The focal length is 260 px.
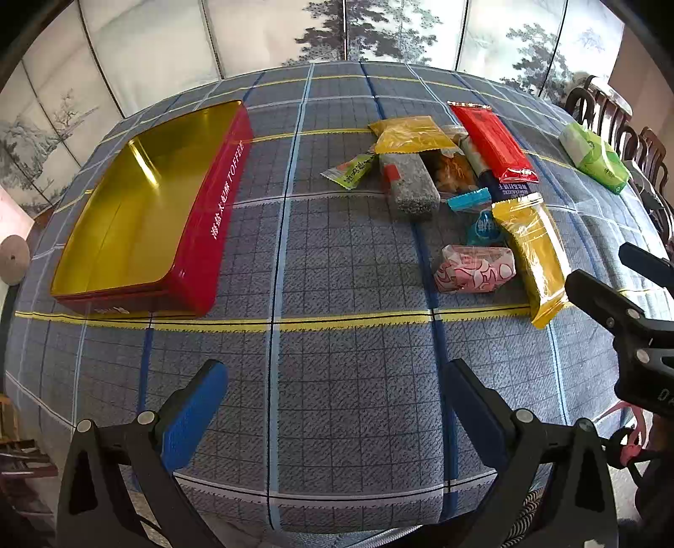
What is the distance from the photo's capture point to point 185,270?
0.13 m

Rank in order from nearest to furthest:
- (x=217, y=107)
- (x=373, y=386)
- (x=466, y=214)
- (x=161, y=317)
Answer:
(x=373, y=386), (x=161, y=317), (x=466, y=214), (x=217, y=107)

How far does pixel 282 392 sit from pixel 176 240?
0.16 meters

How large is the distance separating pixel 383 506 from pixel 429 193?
0.672 feet

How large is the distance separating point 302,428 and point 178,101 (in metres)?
0.62

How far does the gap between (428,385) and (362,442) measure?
5.0 cm

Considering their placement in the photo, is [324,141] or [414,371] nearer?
[414,371]

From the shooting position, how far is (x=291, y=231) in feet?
0.63

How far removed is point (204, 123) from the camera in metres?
0.24

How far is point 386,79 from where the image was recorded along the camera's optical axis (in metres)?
0.34

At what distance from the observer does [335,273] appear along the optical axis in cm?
17.4

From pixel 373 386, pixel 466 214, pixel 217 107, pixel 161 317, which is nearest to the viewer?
pixel 373 386

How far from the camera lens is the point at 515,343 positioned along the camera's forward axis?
14.4 cm

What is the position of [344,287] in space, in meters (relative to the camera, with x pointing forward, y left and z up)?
(0.169, -0.006, -0.001)

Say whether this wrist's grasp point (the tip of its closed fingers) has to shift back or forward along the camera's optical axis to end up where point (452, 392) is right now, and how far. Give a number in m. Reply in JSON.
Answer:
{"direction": "back", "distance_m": 0.038}

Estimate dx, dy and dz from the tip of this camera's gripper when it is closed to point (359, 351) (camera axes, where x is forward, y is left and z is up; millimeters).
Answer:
(19, -14, -4)

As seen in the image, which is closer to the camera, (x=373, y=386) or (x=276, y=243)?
(x=373, y=386)

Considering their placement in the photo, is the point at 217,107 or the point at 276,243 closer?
the point at 276,243

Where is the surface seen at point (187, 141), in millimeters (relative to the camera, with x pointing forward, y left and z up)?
(254, 189, 186)

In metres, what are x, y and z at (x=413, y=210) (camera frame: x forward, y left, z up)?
(0.181, -0.058, 0.057)

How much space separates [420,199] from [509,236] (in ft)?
0.24

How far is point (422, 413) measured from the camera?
0.421 ft

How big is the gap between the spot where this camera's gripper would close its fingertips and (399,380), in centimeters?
4.2

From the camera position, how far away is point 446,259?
14.4 cm

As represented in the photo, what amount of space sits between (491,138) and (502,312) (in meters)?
0.15

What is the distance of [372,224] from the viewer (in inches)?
7.52

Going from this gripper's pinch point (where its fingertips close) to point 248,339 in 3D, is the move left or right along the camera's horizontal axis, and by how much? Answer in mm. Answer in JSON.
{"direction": "left", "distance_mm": 55}
